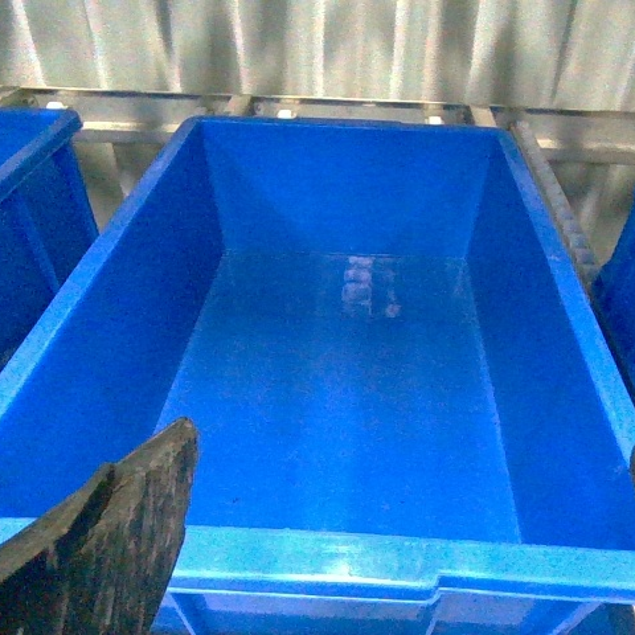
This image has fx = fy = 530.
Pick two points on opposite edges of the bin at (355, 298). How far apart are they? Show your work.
Actual size ≈ 35.3 cm
Edges: (3, 375), (618, 375)
Apparent size = 618 - 3 = 615 px
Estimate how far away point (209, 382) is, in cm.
52.4
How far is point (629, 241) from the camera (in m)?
0.550
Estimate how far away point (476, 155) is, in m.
0.613
